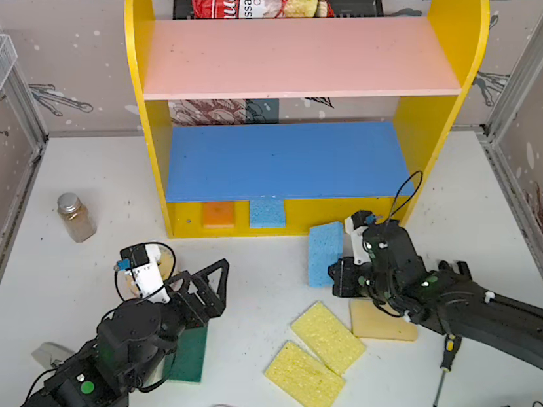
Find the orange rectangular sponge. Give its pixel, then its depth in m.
(217, 215), 1.045 m
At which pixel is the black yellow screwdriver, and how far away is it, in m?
(451, 345), 0.858 m
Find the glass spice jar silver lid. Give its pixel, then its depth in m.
(80, 222), 0.983 m
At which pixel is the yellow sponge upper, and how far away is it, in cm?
(321, 329), 88.8 cm
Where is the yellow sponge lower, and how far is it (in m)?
(310, 382), 0.827 m
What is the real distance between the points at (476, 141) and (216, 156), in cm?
69.5
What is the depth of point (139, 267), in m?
0.655
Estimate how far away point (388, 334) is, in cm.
87.9
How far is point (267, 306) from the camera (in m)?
0.929
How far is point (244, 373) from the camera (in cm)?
85.1
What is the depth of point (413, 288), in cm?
68.1
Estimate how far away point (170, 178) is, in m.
0.963
